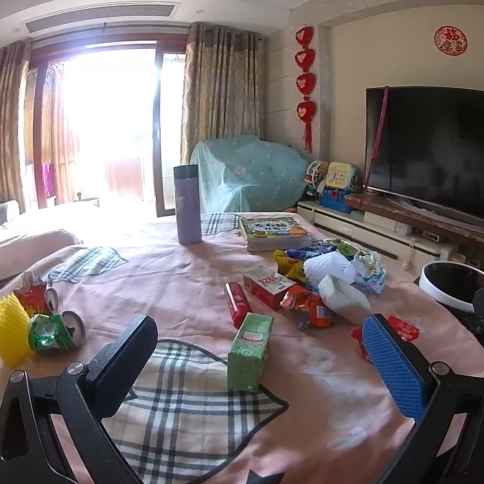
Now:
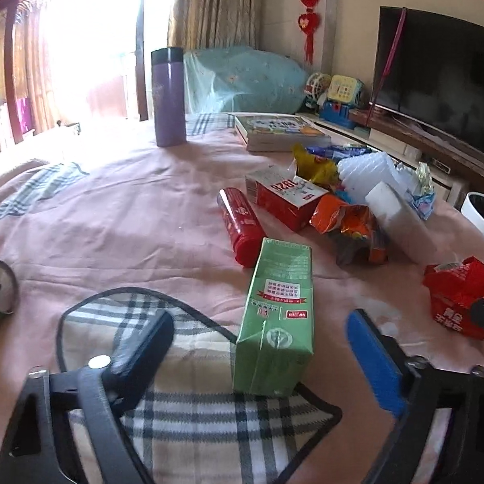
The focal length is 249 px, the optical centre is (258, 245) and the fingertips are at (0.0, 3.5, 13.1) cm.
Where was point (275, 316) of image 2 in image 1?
[246, 345]
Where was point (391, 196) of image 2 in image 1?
[331, 283]
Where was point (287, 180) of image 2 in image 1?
[270, 276]
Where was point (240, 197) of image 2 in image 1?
[238, 288]
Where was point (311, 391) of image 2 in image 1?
[271, 392]
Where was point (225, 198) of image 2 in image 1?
[229, 289]
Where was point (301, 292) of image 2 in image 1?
[262, 337]
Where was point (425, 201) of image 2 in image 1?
[373, 281]
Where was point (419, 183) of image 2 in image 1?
[368, 268]
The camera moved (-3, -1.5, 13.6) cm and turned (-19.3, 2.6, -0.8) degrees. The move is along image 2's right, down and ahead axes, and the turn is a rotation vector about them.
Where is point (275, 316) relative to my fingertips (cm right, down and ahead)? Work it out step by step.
In image 1: (246, 345)
Lens distortion: too large to triangulate
Depth ≈ 10.6 cm
Right of the camera = (x − centre x) × depth ÷ focal length = (275 − 258) × 10.6 ÷ 249 = 0.7 cm
Down from the camera = (y − centre y) × depth ÷ focal length = (316 − 245) × 10.6 ÷ 249 = 3.0 cm
From the fingertips = (right, down, depth) − fingertips = (0.7, 3.0, 10.6) − (0.0, 3.5, 13.1) = (0.7, -0.5, -2.5) cm
Between the fingers? maybe
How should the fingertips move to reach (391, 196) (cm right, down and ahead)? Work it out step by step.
In image 1: (331, 283)
Lens distortion: too large to triangulate
Depth ≈ 18.3 cm
Right of the camera ≈ 11.1 cm
Down from the camera ≈ -4.1 cm
From the fingertips = (right, down, depth) − fingertips = (11.1, -4.1, 18.3) − (0.0, 3.5, 13.1) = (11.1, -7.6, 5.2) cm
Between the fingers? no
